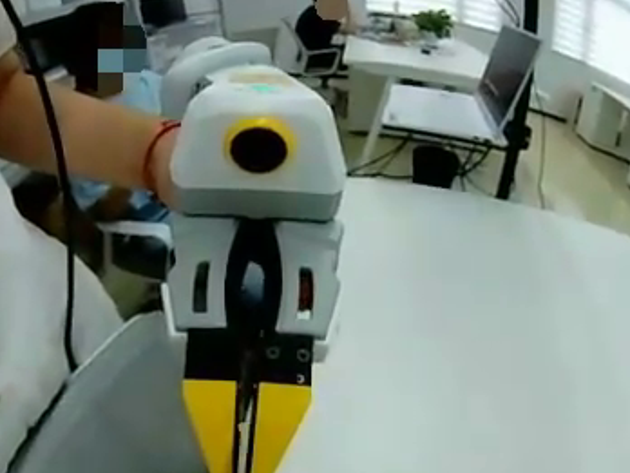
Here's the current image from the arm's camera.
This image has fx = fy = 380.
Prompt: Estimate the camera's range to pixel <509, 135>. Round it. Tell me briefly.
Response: Measured from the camera, pixel <509, 135> is 83 centimeters away.

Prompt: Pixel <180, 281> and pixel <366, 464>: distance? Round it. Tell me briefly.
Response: The actual distance between pixel <180, 281> and pixel <366, 464> is close to 28 centimeters.

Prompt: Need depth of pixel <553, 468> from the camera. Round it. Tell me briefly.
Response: The distance between the lens and pixel <553, 468> is 30 centimeters.

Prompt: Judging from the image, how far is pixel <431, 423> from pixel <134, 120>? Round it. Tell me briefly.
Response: Measured in 3D, the distance from pixel <431, 423> to pixel <134, 120> is 39 centimeters.

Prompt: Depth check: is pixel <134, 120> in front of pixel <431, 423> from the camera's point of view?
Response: yes

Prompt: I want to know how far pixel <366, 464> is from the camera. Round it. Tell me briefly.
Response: The depth of pixel <366, 464> is 32 centimeters.

